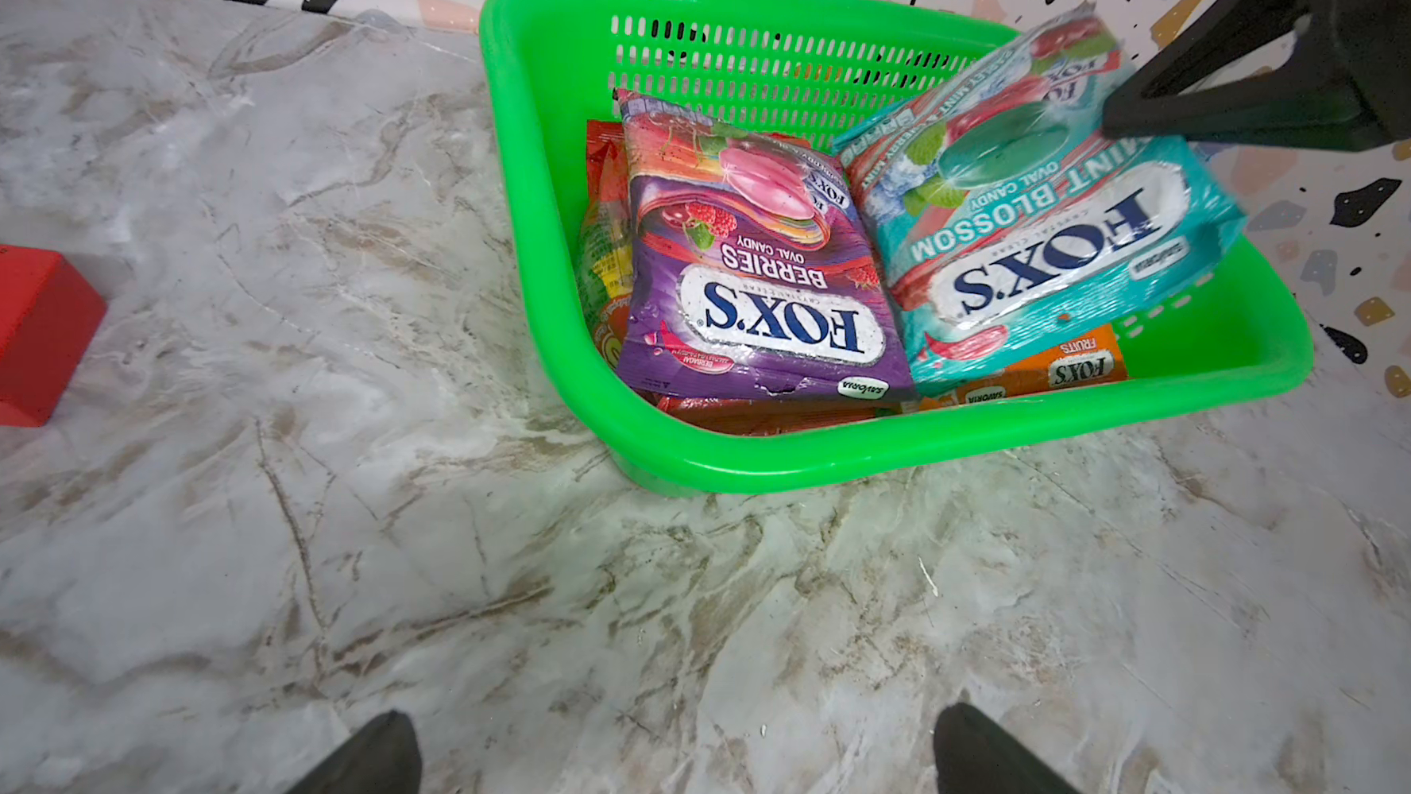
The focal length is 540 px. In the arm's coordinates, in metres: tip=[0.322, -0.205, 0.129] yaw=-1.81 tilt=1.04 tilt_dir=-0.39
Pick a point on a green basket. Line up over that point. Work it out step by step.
Green basket: pixel (782, 60)
Where the gripper would land: (596, 762)
Error right in the image ≈ 0.071 m
Error up in the image ≈ 0.318 m
Image right, in the arm's axes = (cos(yaw), sin(yaw)) = (cos(-1.81), sin(-1.81)) = (-0.237, -0.972)
Image up, in the arm's axes = (-sin(yaw), cos(yaw)) = (0.972, -0.237)
Move = error right · image right + error up · image up = 0.071 · (-0.237, -0.972) + 0.318 · (0.972, -0.237) = (0.292, -0.144) m
New position = tip + move = (0.322, -0.205) + (0.292, -0.144) = (0.614, -0.349) m
Distance to move = √(0.292² + (-0.144)²) = 0.326 m
Lined up already (within 0.02 m)? 0.326 ≥ 0.02, so no
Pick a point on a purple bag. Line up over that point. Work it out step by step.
Purple bag: pixel (760, 307)
Where the gripper would land: (596, 762)
Error right in the image ≈ 0.043 m
Error up in the image ≈ 0.138 m
Image right, in the arm's axes = (cos(yaw), sin(yaw)) = (cos(-1.81), sin(-1.81)) = (-0.237, -0.972)
Image up, in the arm's axes = (-sin(yaw), cos(yaw)) = (0.972, -0.237)
Move = error right · image right + error up · image up = 0.043 · (-0.237, -0.972) + 0.138 · (0.972, -0.237) = (0.124, -0.075) m
New position = tip + move = (0.322, -0.205) + (0.124, -0.075) = (0.446, -0.280) m
Distance to move = √(0.124² + (-0.075)²) = 0.145 m
Lined up already (within 0.02 m)? 0.145 ≥ 0.02, so no
